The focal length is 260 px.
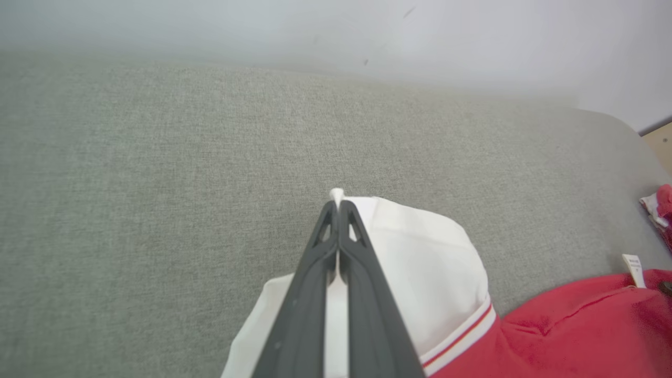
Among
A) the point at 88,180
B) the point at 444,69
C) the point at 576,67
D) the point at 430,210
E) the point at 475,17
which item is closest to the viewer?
the point at 88,180

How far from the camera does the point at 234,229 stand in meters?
0.142

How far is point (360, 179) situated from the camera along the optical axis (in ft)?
0.604

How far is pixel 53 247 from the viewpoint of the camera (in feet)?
0.376

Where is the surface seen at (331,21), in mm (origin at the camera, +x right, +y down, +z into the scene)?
(-4, -208, 332)

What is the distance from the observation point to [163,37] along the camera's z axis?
0.306 meters

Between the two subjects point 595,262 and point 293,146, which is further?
point 595,262

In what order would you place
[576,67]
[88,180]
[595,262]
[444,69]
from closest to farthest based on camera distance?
[88,180] → [595,262] → [444,69] → [576,67]

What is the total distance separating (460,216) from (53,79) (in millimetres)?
299

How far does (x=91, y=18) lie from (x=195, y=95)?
228 millimetres

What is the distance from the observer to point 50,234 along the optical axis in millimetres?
117

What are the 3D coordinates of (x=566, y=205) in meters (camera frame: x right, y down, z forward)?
(0.234, 0.025, 0.250)

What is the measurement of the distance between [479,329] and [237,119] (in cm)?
20.1

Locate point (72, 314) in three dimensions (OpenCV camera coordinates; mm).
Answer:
(-116, 59, 106)

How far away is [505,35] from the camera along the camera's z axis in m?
0.399

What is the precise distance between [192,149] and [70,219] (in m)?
0.069

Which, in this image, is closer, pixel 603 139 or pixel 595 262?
pixel 595 262

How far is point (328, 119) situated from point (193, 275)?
14.1cm

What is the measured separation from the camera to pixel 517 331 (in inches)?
6.22

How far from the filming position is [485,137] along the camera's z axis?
0.867 feet

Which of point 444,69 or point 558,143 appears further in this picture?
point 444,69

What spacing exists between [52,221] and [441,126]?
286 millimetres

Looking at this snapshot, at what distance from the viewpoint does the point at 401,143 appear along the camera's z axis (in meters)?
0.217
